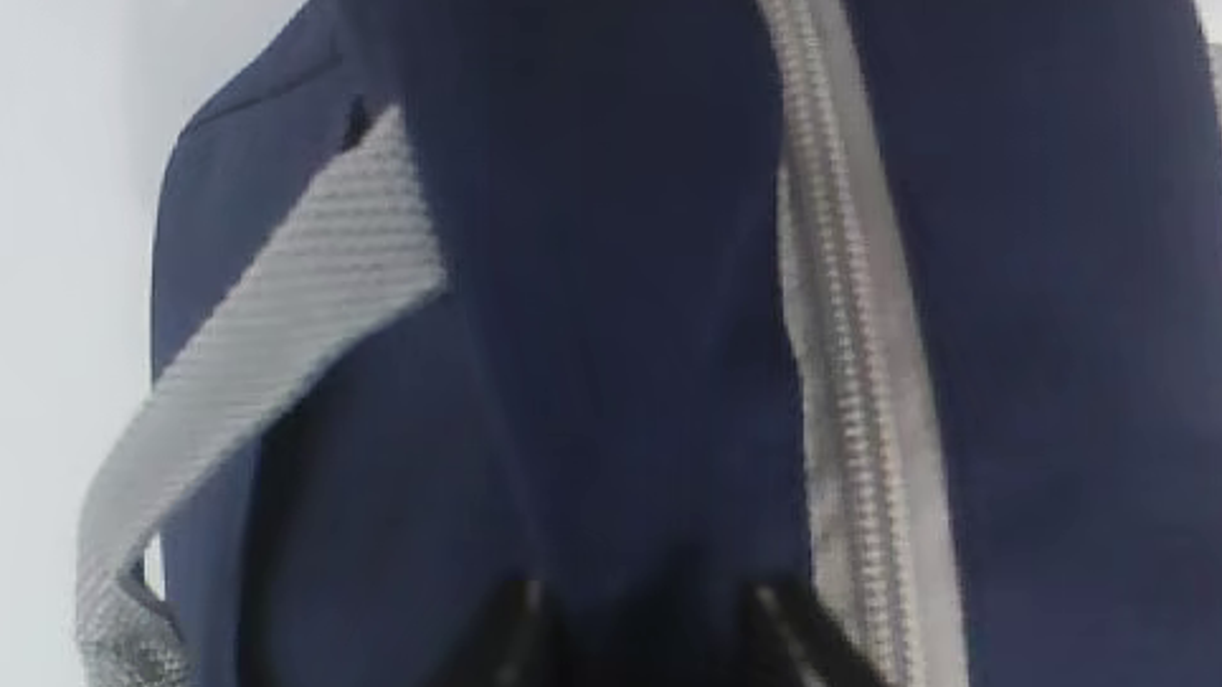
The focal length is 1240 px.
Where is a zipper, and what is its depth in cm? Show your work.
Position in the image: (830, 277)
Opposite edges: (781, 286), (904, 257)
Size in pixels = sqrt((904 - 781)^2 + (286 - 257)^2) = 126 px
Physical size ≈ 1.3 cm
Distance from the camera = focal length * physical size / size in pixels = 1240 * 1.3 / 126 = 12.8 cm
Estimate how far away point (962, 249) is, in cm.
13.3
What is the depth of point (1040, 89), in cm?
13.6
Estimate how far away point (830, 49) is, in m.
0.125
